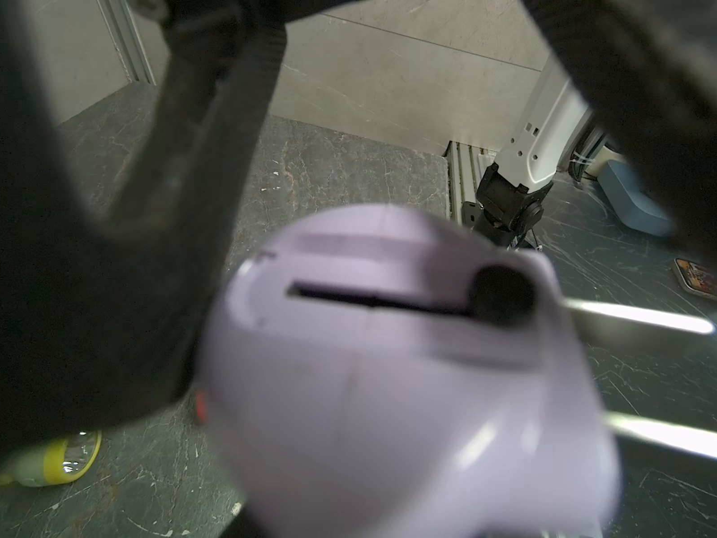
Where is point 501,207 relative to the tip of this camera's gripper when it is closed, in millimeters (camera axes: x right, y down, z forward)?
(188, -126, 297)

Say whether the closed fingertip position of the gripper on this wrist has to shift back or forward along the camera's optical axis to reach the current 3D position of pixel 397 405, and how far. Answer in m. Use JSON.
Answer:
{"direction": "back", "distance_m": 0.053}

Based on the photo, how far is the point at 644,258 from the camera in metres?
0.529

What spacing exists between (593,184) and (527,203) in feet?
1.530

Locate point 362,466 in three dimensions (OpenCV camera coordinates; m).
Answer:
(0.001, 0.024, 0.040)

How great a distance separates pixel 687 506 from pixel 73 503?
58.9 centimetres

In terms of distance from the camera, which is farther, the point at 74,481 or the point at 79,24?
the point at 79,24

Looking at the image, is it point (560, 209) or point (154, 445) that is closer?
point (154, 445)

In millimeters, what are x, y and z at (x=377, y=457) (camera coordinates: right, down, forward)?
(3, 23, 40)

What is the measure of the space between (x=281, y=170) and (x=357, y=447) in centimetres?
57.2

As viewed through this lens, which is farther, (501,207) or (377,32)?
(377,32)

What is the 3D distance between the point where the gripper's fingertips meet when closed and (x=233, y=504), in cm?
26.1

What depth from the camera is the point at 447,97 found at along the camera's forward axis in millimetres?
638

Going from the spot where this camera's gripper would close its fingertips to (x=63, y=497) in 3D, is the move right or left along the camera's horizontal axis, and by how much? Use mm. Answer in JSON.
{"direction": "left", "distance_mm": 249}

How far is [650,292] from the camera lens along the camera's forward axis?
1.575ft

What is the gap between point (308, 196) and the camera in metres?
0.528

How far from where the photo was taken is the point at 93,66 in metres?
0.602

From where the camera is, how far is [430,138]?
710 mm

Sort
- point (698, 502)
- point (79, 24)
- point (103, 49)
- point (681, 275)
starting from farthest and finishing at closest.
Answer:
point (103, 49)
point (79, 24)
point (681, 275)
point (698, 502)

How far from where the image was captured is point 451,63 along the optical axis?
0.591 metres

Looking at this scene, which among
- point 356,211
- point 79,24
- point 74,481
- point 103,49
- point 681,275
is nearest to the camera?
point 356,211

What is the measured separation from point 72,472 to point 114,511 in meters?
0.049

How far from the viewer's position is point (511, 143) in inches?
14.18

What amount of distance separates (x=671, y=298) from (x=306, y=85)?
2.654 ft

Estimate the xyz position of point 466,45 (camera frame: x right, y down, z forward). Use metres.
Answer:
(0.215, -0.415, 0.565)

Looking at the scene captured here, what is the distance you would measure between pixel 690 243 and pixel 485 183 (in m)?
0.397

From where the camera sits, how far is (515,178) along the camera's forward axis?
367 millimetres
